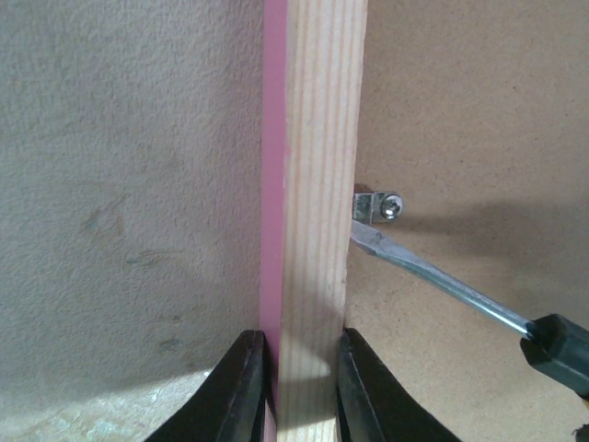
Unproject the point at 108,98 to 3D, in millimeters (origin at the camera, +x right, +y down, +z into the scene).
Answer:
(-38, -25, 73)

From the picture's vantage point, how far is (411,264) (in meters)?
0.08

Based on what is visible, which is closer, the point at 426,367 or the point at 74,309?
the point at 74,309

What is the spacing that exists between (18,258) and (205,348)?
47 millimetres

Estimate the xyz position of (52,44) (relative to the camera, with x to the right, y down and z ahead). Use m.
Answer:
(-0.046, -0.034, 0.068)

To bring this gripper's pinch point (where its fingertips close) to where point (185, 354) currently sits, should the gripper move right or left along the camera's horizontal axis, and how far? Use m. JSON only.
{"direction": "left", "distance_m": 0.030}

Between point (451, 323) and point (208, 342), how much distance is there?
74 millimetres

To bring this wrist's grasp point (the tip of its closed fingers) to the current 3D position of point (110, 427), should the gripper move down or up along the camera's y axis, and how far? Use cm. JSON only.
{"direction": "down", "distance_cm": 1.9}

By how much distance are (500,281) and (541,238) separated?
0.063ft

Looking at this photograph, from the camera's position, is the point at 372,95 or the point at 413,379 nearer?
the point at 372,95

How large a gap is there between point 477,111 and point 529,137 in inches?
0.83

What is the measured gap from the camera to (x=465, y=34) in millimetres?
85

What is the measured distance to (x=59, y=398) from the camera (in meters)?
0.09

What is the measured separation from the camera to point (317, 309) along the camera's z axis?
78 millimetres

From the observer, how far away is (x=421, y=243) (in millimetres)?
97

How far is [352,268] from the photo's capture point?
0.10 metres

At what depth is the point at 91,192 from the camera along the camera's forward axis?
3.01 inches

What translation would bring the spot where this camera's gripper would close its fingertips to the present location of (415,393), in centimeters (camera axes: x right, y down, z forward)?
(3.7, 2.2, 2.0)

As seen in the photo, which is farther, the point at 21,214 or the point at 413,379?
the point at 413,379

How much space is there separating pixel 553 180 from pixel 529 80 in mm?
32

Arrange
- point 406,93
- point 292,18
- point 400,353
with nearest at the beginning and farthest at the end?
point 292,18 < point 406,93 < point 400,353

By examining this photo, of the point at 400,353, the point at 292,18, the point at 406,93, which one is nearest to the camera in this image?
the point at 292,18

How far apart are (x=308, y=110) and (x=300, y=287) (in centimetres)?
3.6

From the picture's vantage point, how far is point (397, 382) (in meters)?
0.06

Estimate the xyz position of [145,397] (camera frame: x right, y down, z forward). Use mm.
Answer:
(-39, 46, 93)

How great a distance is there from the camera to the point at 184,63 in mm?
75

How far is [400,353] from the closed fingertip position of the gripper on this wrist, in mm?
34
